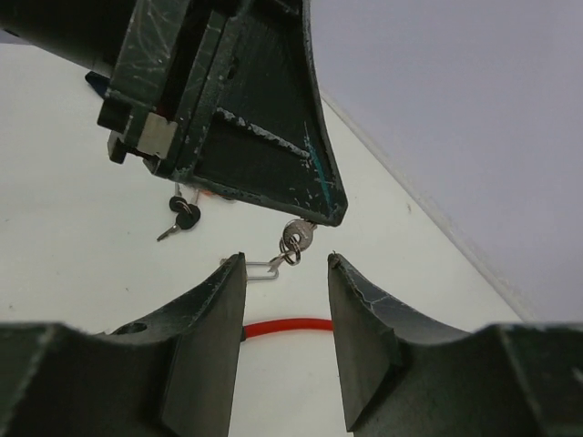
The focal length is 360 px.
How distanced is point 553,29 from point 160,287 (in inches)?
24.50

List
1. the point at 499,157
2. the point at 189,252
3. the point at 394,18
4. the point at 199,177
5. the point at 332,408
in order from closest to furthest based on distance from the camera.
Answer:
the point at 199,177, the point at 332,408, the point at 189,252, the point at 499,157, the point at 394,18

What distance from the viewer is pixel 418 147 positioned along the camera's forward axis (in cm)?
68.0

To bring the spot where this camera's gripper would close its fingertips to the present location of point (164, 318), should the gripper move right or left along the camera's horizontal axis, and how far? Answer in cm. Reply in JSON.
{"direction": "left", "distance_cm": 2.7}

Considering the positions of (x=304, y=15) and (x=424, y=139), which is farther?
(x=424, y=139)

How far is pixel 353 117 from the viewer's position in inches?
30.17

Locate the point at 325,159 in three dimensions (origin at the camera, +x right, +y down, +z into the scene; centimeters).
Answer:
(1.3, -2.3, 13.8)

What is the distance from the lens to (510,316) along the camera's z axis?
60.4cm

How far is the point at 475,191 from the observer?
2.055 feet

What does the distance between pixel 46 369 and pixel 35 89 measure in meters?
0.56

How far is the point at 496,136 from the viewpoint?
22.87 inches

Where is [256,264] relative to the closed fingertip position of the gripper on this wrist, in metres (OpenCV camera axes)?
(-0.041, 0.038, 0.285)

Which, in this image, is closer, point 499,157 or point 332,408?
point 332,408

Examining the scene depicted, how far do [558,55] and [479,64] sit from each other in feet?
0.34

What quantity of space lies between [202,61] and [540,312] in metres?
0.70

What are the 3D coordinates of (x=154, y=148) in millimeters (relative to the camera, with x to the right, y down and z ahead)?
(-34, -18, 88)

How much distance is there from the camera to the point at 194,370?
6.5 cm

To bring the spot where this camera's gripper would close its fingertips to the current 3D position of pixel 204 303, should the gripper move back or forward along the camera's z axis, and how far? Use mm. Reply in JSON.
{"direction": "back", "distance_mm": 59}

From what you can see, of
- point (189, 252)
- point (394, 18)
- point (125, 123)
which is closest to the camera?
point (125, 123)

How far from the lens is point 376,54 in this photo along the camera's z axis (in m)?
0.69

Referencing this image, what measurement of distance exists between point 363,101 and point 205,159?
0.69 metres

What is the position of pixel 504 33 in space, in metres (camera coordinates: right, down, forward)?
(0.327, -0.286, 0.539)

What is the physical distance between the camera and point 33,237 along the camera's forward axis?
0.34 meters

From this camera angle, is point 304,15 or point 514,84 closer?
point 304,15

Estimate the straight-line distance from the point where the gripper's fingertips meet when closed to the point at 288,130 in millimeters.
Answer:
54

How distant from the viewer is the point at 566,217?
21.31 inches

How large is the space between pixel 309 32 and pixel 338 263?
0.08 m
